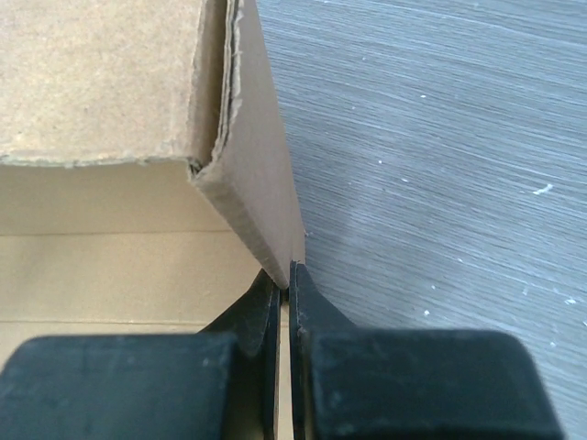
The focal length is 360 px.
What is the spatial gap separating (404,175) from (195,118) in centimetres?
21.2

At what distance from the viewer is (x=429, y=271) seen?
0.782 ft

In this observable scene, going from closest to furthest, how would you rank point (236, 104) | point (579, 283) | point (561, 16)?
point (236, 104), point (579, 283), point (561, 16)

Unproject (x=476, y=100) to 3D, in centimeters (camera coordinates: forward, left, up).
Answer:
(25.2, -13.2, 8.7)

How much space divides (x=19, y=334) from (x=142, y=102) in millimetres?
262

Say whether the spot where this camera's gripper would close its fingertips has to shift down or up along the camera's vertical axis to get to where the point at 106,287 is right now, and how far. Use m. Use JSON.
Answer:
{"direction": "down", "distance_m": 0.025}

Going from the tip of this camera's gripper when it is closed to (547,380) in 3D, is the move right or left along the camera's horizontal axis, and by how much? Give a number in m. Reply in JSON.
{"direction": "right", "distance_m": 0.025}

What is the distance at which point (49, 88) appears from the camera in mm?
73

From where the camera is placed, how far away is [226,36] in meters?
0.077

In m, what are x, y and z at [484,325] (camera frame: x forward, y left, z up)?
(0.227, -0.125, -0.065)

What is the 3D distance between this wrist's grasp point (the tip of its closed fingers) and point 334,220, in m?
0.113

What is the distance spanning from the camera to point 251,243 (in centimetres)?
8.9

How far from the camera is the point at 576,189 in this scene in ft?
0.758

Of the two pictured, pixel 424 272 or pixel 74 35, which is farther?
pixel 424 272

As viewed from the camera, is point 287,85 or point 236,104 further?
point 287,85

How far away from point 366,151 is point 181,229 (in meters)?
0.141

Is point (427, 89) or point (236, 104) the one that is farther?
point (427, 89)

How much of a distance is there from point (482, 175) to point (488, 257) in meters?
0.055

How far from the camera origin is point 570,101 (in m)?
0.241

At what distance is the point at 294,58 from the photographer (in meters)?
0.282

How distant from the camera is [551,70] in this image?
246mm

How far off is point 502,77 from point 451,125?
4.9 centimetres

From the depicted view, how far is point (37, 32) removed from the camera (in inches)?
3.13

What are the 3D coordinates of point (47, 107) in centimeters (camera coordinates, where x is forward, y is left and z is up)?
(7.1, 4.8, 2.3)

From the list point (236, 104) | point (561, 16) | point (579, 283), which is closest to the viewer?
point (236, 104)

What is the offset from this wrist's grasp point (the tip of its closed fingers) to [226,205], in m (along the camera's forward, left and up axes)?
(-0.078, 0.010, 0.021)

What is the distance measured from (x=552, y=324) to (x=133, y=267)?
10.74 inches
